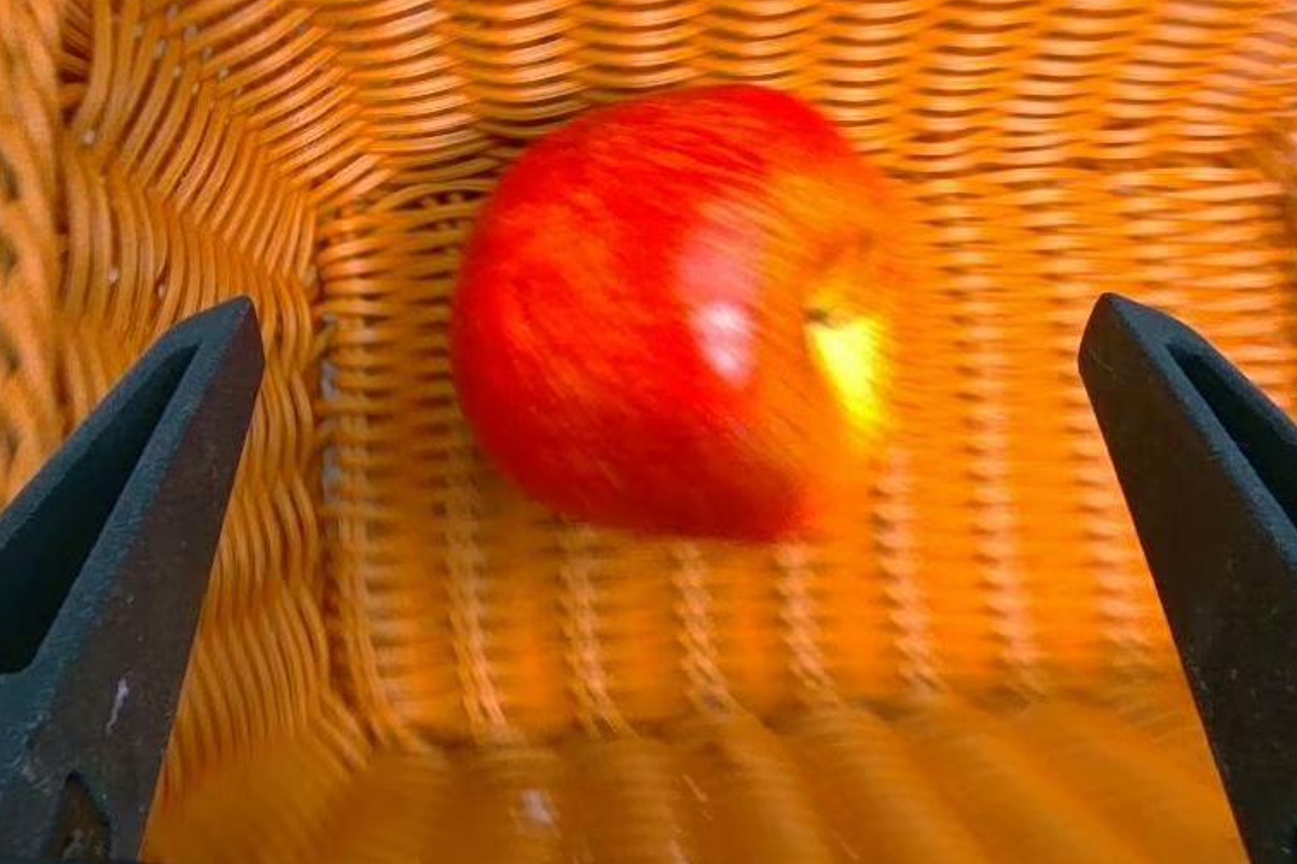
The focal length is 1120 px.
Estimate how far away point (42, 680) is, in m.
0.073
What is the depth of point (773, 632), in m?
0.237
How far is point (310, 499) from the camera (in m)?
0.231
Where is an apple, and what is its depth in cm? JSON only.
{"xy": [673, 315], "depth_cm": 16.7}
